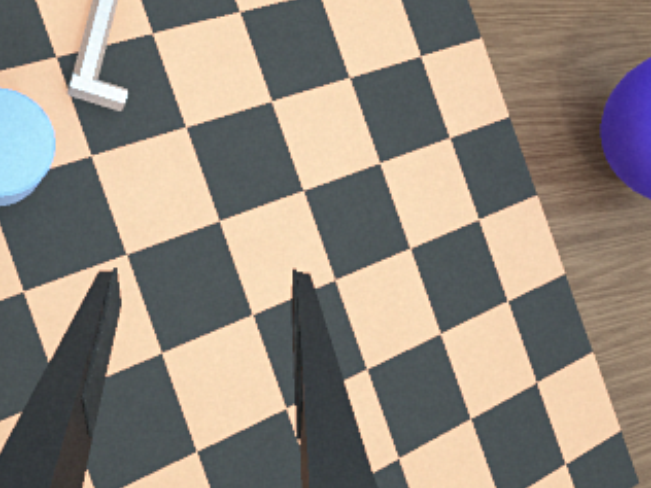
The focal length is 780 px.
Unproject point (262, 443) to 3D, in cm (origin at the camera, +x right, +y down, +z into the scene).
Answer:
(-2.2, 7.0, 27.9)

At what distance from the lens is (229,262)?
27.8 cm

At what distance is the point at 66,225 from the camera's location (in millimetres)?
254

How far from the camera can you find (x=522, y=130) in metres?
0.34

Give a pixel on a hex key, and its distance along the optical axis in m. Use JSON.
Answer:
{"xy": [95, 48], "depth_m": 0.255}

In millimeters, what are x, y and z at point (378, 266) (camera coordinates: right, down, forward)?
(20, 9, 306)

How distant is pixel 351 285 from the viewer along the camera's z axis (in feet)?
0.98

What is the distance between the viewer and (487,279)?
1.077 ft

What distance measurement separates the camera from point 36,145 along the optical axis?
22.5cm

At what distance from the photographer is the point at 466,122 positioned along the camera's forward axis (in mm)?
330

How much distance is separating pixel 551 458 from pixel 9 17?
270 mm

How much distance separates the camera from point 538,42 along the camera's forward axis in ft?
1.16
